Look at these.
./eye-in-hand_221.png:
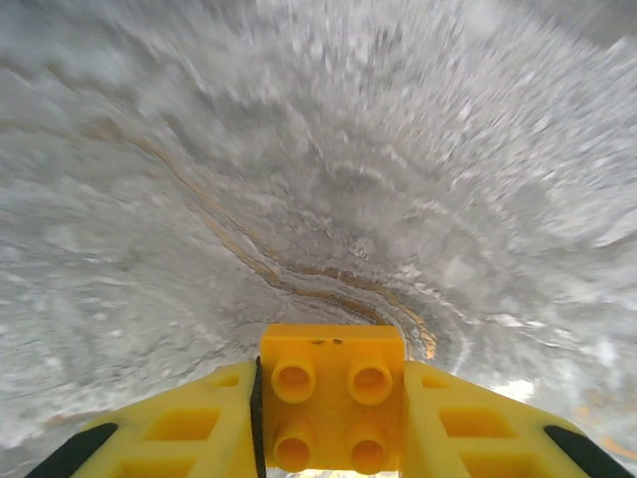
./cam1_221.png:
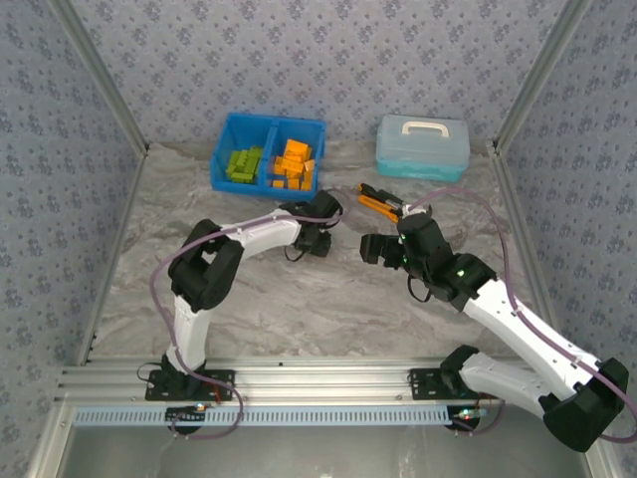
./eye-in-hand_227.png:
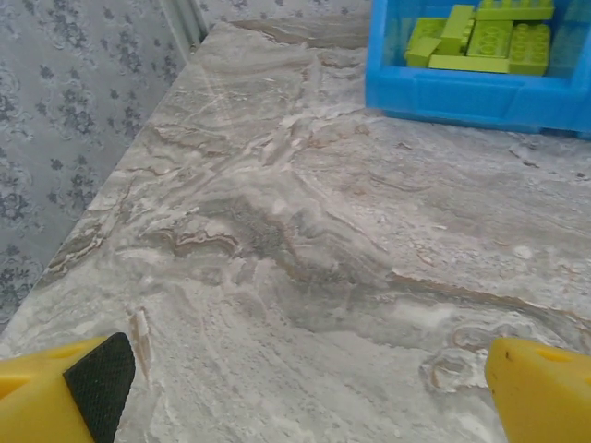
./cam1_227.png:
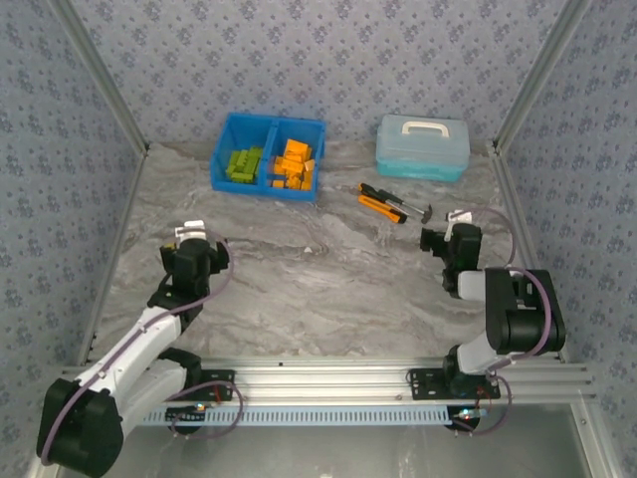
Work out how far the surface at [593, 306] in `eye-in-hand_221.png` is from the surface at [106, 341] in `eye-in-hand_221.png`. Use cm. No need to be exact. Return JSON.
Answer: {"result_cm": 15}
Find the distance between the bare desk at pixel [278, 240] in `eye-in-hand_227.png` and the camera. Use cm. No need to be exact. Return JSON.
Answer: {"result_cm": 28}
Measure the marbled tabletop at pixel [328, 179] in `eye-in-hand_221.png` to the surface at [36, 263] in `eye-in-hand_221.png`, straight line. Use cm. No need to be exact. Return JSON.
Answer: {"result_cm": 9}
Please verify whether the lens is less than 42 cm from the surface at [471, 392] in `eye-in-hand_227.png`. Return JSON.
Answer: {"result": true}
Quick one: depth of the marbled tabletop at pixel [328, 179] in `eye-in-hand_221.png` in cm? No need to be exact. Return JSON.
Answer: {"result_cm": 11}
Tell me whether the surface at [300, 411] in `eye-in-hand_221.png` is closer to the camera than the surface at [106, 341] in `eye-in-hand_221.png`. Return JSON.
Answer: {"result": true}
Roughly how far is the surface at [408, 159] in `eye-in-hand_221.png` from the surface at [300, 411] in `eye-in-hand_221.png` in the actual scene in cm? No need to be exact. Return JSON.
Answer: {"result_cm": 7}
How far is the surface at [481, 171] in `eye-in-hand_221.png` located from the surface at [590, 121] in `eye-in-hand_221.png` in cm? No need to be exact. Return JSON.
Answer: {"result_cm": 3}
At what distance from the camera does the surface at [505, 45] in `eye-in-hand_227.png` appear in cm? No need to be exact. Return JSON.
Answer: {"result_cm": 33}
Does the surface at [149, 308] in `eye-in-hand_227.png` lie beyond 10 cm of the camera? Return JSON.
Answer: {"result": true}
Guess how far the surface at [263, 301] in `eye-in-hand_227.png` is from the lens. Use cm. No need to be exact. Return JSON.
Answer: {"result_cm": 25}
